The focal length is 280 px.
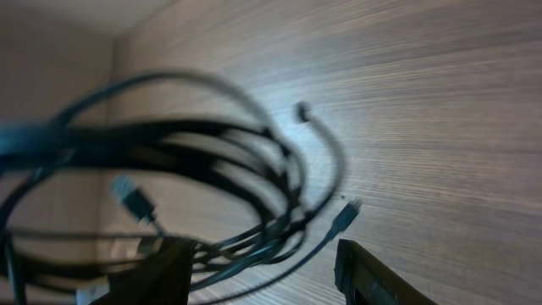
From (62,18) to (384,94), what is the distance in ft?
2.908

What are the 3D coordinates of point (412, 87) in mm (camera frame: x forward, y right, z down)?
(304, 161, -71)

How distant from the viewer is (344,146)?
35.0 cm

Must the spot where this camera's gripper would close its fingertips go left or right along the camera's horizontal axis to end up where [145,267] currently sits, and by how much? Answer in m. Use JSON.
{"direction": "left", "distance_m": 0.031}

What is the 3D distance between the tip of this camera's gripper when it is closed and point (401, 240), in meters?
0.259

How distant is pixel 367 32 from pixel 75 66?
81.5 cm

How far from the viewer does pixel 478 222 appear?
25.8 centimetres

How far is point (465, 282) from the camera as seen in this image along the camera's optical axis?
26.1 centimetres

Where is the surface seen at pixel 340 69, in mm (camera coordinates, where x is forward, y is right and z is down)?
(362, 95, -109)

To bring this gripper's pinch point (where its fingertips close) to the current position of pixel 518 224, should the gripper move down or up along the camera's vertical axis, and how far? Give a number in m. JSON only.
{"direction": "down", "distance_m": 0.029}

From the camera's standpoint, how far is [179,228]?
0.561 metres

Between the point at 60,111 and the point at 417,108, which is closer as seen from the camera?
the point at 417,108

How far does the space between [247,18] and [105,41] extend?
596mm

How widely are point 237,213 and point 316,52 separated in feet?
0.922

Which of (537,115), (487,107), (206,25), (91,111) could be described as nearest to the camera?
(537,115)

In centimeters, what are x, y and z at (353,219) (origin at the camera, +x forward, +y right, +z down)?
(33.5, 10.4, 8.3)

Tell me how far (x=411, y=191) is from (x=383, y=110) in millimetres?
97

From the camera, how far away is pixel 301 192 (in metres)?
0.384

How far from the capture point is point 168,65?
2.113 feet

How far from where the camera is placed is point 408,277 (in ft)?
0.957

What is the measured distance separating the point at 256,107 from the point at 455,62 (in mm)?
275

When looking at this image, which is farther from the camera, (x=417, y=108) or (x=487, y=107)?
(x=417, y=108)

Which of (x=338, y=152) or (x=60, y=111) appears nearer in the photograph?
(x=338, y=152)

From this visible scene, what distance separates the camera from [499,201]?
0.821 feet

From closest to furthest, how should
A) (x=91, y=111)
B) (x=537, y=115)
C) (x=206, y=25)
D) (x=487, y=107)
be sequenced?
(x=537, y=115)
(x=487, y=107)
(x=206, y=25)
(x=91, y=111)

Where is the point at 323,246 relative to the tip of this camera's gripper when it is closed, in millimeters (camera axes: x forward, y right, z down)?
(263, 73, 88)

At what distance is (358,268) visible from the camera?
77 mm
